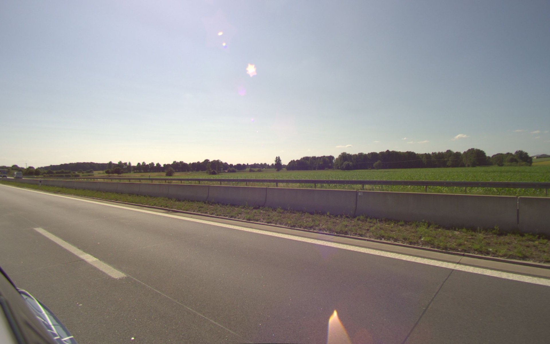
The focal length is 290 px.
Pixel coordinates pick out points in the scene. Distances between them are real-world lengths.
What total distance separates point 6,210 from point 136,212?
6.28 meters

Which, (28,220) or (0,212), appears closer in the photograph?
(28,220)

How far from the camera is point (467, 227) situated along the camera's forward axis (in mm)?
6252

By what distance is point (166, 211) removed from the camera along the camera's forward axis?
40.3 ft

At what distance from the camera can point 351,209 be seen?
26.8 ft

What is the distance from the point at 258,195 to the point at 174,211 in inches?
149

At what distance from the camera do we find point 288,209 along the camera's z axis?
375 inches

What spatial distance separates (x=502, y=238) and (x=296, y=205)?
5.36m

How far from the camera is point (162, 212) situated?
11.9 metres

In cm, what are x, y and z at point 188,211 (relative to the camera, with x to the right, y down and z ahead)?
(-331, 158, 1151)

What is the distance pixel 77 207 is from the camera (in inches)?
533

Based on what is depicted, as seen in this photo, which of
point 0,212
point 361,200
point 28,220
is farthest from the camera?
point 0,212

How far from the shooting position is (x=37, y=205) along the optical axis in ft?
48.2

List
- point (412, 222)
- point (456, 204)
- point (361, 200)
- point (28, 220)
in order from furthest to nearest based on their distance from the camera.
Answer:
point (28, 220) → point (361, 200) → point (412, 222) → point (456, 204)

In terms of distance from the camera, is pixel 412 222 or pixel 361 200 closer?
pixel 412 222

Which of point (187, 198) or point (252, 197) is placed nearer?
point (252, 197)

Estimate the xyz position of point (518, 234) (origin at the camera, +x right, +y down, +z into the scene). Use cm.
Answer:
(486, 122, 560)

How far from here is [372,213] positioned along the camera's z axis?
25.5 feet

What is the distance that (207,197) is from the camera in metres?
12.8

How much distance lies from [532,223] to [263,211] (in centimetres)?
694

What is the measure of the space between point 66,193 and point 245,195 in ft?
69.4

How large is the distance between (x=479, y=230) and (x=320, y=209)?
395 centimetres

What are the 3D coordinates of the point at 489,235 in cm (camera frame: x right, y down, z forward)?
(428, 122, 559)
